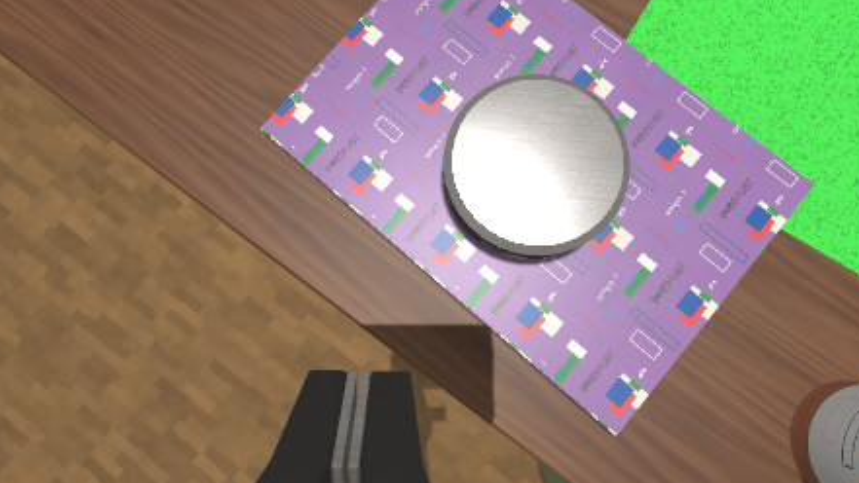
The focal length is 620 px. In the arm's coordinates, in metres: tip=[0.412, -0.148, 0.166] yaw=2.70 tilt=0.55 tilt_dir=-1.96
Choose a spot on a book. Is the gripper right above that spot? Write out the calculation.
Book: pixel (597, 291)
Spot straight below the gripper: (413, 334)
Offset right in the image ≈ 0.090 m
Offset up in the image ≈ 0.023 m
Image right, in the arm's axes = (cos(yaw), sin(yaw)) = (cos(2.70), sin(2.70)) = (-0.904, 0.427)
Image up, in the arm's axes = (-sin(yaw), cos(yaw)) = (-0.427, -0.904)
Move = offset right · image right + offset up · image up = 0.090 · (-0.904, 0.427) + 0.023 · (-0.427, -0.904) = (-0.091, 0.018) m
New position = tip + move = (0.412, -0.148) + (-0.091, 0.018) = (0.321, -0.130) m
Distance to move = √((-0.091)² + 0.018²) = 0.093 m
Lined up (within 0.02 m)? 0.093 ≥ 0.02, so no
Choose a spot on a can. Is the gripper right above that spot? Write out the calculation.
Can: pixel (534, 166)
Spot straight below the gripper: (413, 334)
Offset right in the image ≈ 0.056 m
Offset up in the image ≈ 0.077 m
Image right, in the arm's axes = (cos(yaw), sin(yaw)) = (cos(2.70), sin(2.70)) = (-0.904, 0.427)
Image up, in the arm's axes = (-sin(yaw), cos(yaw)) = (-0.427, -0.904)
Move = offset right · image right + offset up · image up = 0.056 · (-0.904, 0.427) + 0.077 · (-0.427, -0.904) = (-0.084, -0.046) m
New position = tip + move = (0.412, -0.148) + (-0.084, -0.046) = (0.328, -0.194) m
Distance to move = √((-0.084)² + (-0.046)²) = 0.096 m
Lined up (within 0.02 m)? 0.096 ≥ 0.02, so no
